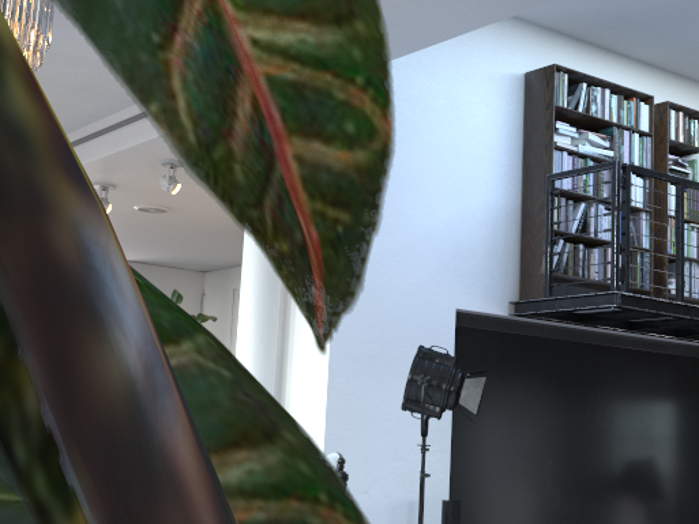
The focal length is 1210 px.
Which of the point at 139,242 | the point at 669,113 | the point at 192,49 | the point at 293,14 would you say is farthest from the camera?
the point at 139,242

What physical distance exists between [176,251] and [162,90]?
482 inches

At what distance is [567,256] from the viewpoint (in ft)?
26.6

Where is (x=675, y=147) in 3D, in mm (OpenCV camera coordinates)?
(2460, -864, 8988)

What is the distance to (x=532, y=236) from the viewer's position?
8.09m

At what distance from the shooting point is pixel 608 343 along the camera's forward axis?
345 inches

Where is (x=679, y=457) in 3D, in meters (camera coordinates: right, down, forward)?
(2.51, 1.49, 9.12)

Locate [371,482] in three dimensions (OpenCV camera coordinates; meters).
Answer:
(0.13, 1.32, 7.26)

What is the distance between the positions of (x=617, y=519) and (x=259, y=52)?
828 cm

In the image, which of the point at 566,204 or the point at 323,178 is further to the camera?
the point at 566,204

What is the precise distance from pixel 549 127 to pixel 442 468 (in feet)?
7.86

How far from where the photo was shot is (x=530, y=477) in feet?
26.9

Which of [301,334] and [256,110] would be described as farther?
[301,334]

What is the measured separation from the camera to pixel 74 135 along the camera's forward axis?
30.9 ft

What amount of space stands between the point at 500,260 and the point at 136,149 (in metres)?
2.69

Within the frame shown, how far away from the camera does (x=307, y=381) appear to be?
7.32 meters

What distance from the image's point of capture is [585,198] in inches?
325

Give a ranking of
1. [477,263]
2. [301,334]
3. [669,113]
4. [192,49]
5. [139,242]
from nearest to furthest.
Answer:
[192,49] → [301,334] → [477,263] → [669,113] → [139,242]

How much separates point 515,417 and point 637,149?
214cm

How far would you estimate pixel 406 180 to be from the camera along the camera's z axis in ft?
25.1

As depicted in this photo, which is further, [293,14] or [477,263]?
[477,263]

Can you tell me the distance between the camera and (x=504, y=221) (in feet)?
26.6

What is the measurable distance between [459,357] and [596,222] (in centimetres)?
138
